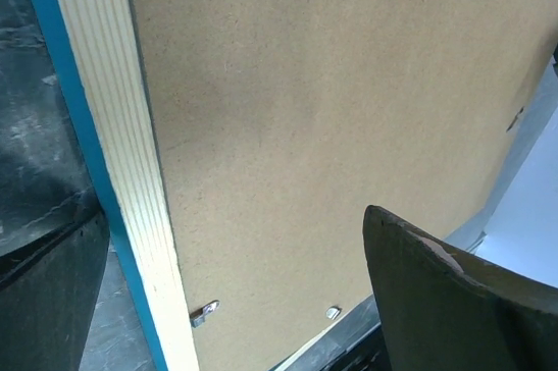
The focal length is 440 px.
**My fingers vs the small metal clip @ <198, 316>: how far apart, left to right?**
2 centimeters left

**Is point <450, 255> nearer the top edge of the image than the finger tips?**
no

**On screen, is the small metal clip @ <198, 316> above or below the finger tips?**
below

